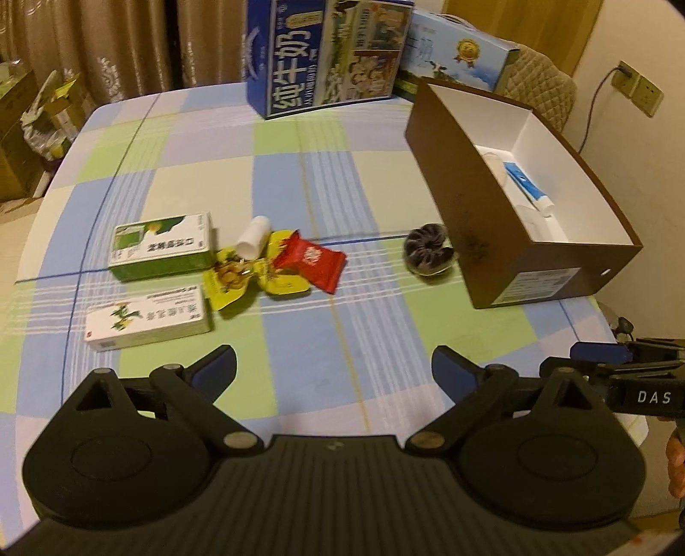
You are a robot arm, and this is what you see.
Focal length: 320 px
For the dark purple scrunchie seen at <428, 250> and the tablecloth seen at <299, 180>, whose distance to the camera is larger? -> the tablecloth
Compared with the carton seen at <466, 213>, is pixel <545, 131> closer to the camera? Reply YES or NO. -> NO
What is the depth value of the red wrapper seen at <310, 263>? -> approx. 31.6 cm
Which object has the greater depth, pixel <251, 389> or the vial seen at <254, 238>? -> the vial seen at <254, 238>
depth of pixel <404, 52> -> approx. 53.5 cm
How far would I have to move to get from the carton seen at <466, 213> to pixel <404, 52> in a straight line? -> approx. 42.9 cm
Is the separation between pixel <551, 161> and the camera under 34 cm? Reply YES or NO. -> NO
